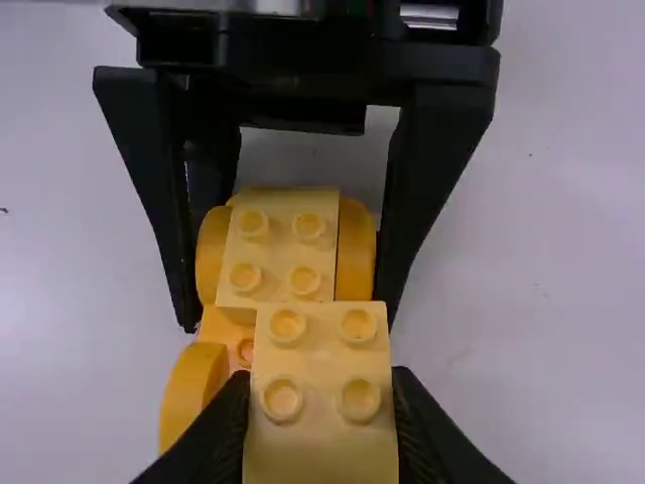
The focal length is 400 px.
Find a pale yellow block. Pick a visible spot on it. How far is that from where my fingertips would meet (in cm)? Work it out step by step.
Where the fingertips would meet: at (326, 391), depth: about 9.5 cm
Pale yellow block: at (283, 231), depth: about 11.2 cm
Forward = object depth - fingertip depth = 11.2 - 9.5 = 1.7 cm
Right of the fingertips: about -1.2 cm
Down from the fingertips: about -3.9 cm
Straight-line distance = sqrt(forward^2 + right^2 + down^2) = sqrt(1.7^2 + (-1.2)^2 + (-3.9)^2) = 4.4 cm
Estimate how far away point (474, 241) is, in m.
0.155
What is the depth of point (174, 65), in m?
0.098
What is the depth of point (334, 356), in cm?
9.2
